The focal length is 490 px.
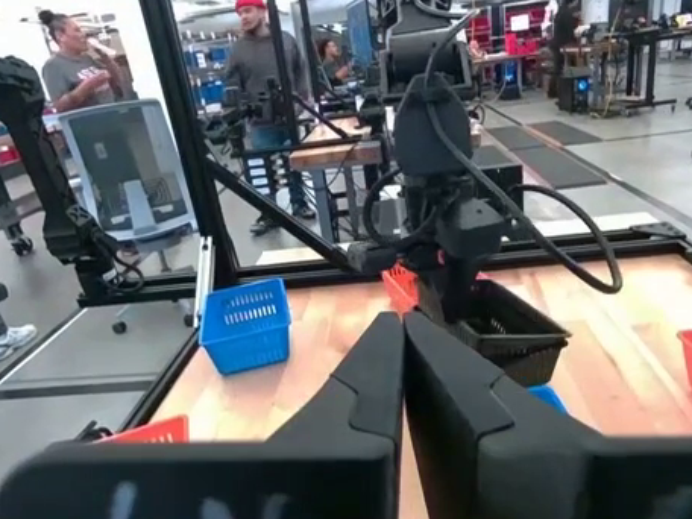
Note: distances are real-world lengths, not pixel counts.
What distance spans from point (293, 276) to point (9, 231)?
3.740m

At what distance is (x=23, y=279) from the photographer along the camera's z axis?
3.515m

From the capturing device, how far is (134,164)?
7.622 feet

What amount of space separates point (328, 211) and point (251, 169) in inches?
16.28

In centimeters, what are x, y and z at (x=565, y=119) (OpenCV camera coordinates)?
(228.4, -146.0, 503.4)

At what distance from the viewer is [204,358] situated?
2.208 ft

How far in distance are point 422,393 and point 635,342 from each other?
1.876 feet

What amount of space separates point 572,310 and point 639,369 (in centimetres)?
13.6

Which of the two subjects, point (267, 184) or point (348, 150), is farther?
point (267, 184)

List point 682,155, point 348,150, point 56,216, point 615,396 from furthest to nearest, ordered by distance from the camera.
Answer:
point 682,155
point 348,150
point 56,216
point 615,396

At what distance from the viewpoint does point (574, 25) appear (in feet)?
15.650

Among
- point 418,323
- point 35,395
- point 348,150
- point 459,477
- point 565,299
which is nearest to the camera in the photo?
point 459,477

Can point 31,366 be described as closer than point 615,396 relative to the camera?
No

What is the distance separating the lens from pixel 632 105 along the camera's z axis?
4.907 meters

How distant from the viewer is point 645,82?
15.851 ft

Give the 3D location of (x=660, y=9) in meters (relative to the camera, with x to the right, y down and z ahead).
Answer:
(2.985, -2.364, 4.517)

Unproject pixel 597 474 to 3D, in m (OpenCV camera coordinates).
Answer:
(0.019, 0.016, 0.036)

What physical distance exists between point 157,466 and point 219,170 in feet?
2.573

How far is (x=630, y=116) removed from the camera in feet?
16.068

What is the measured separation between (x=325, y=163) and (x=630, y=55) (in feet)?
13.969

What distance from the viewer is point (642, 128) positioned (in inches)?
177.25

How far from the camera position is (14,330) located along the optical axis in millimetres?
2780

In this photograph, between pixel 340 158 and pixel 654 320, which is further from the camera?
pixel 340 158
